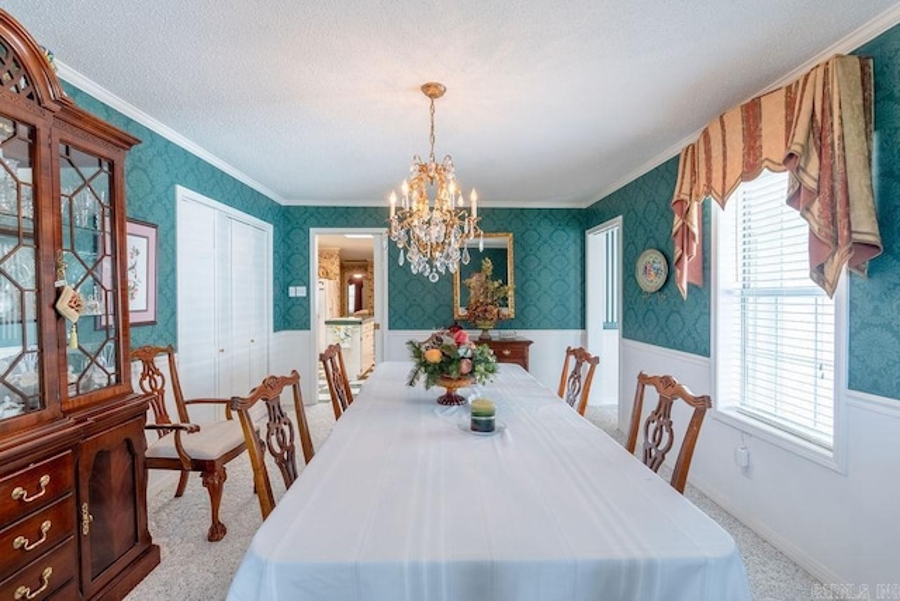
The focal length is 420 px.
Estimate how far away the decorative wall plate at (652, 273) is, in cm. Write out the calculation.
Opposite edges: (652, 248), (652, 293)
Actual span: about 36.7 cm
Span in the image = 293 - 248 = 45 px
Depth = focal length * actual span / span in the image = 420 * 36.7 / 45 = 342.5 cm
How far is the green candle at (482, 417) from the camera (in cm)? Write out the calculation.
Opposite edges: (482, 397), (482, 433)
Actual span: about 14.2 cm
Span in the image = 433 - 397 = 36 px
Depth = focal length * actual span / span in the image = 420 * 14.2 / 36 = 165.7 cm
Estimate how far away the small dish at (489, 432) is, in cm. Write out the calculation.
Opposite edges: (457, 423), (505, 429)
Actual span: about 19.4 cm
Span in the image = sqrt((505 - 457)^2 + (429 - 423)^2) = 48 px
Depth = focal length * actual span / span in the image = 420 * 19.4 / 48 = 169.7 cm
